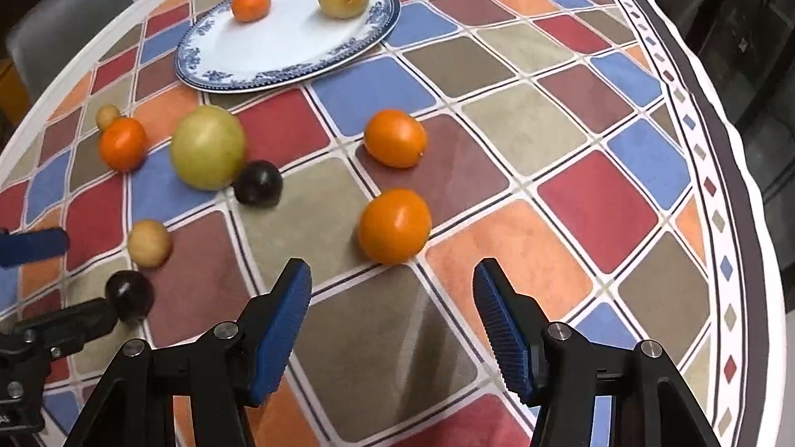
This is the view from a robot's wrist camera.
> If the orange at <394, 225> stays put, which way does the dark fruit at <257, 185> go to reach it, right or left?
right
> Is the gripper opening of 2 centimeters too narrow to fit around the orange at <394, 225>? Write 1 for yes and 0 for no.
1
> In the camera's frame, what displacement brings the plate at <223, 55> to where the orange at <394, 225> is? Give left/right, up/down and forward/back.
right by 15.1 centimeters, down by 12.8 centimeters, back by 11.9 centimeters
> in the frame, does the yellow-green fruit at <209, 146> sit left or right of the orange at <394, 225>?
left
